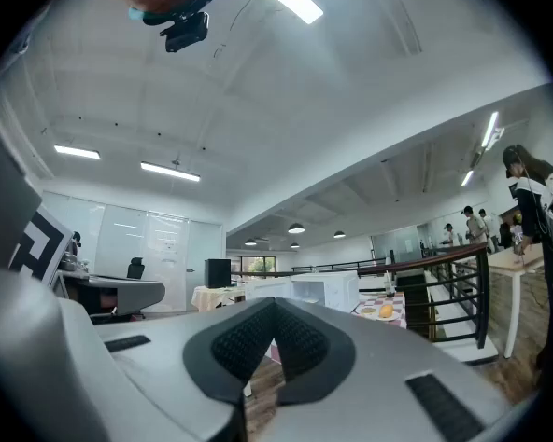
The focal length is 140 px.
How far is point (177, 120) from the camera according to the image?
6.689ft

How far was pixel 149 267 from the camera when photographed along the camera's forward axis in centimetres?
249.2

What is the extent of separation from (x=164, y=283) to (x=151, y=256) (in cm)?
71.0

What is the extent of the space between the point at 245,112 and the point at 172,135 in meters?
1.61

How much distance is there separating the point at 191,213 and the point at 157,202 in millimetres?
955

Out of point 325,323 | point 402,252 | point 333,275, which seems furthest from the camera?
point 402,252

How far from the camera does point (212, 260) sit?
211.5cm

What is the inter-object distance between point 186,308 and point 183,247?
5.020 ft

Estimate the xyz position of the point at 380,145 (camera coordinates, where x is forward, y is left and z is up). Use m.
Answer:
(1.253, -1.142, 0.831)

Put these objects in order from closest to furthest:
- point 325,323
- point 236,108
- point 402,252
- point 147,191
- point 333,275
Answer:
point 325,323, point 333,275, point 236,108, point 147,191, point 402,252

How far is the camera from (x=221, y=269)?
214.0cm

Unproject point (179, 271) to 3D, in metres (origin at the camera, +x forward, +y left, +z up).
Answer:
(2.939, 2.378, -1.244)

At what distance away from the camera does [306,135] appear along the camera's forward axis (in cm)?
218.9

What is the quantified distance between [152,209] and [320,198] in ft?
15.12

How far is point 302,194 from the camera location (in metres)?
2.19

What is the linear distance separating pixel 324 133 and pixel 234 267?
16.774ft

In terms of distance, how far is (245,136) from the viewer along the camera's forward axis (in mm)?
2658

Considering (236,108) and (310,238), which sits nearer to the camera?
(236,108)

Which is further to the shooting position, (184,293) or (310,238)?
(310,238)

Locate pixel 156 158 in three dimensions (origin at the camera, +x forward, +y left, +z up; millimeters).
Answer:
(2667, 2923, 1573)

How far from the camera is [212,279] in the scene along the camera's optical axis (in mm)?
2007

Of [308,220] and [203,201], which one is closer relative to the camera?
[203,201]

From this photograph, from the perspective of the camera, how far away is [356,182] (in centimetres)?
346.5
